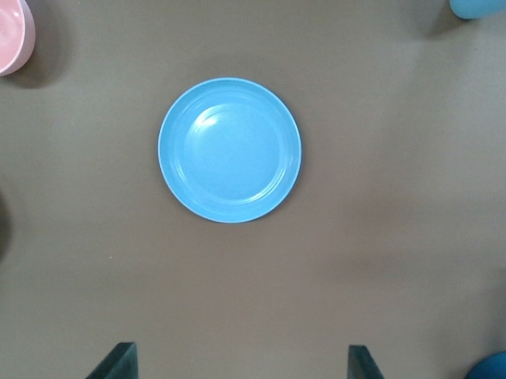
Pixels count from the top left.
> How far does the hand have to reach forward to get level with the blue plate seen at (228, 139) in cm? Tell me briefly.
36.2 cm.
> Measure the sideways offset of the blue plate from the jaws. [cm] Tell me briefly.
Roughly 4.3 cm left.
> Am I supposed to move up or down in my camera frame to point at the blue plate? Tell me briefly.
Should be up.
